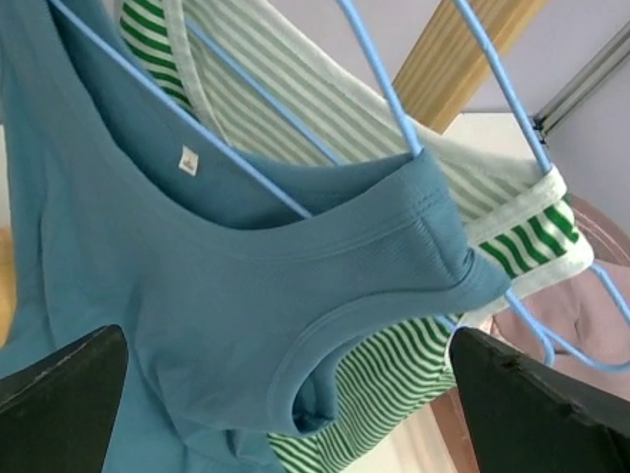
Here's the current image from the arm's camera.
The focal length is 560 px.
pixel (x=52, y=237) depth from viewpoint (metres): 0.434
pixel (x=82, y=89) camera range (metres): 0.308
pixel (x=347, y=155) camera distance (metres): 0.304
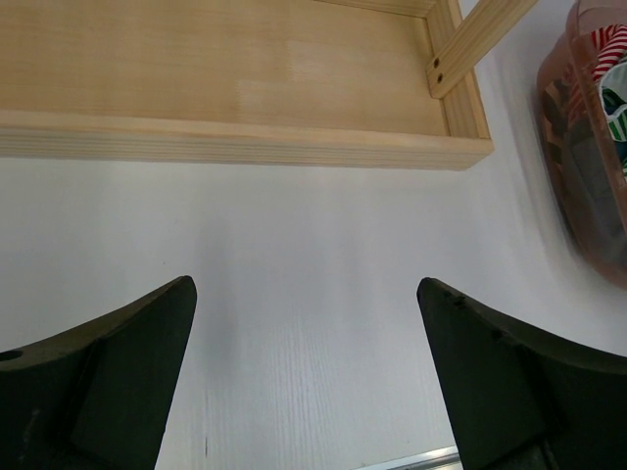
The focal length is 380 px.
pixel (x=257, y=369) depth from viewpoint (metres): 0.340
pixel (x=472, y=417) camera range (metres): 0.107
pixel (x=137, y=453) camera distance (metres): 0.101
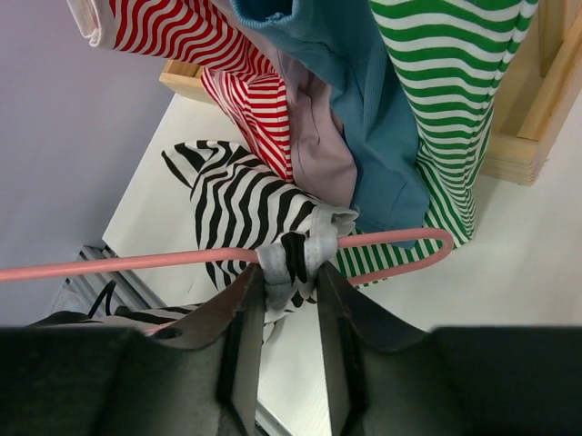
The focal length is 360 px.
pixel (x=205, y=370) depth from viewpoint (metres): 0.050
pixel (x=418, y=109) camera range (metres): 0.161
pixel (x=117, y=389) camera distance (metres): 0.033
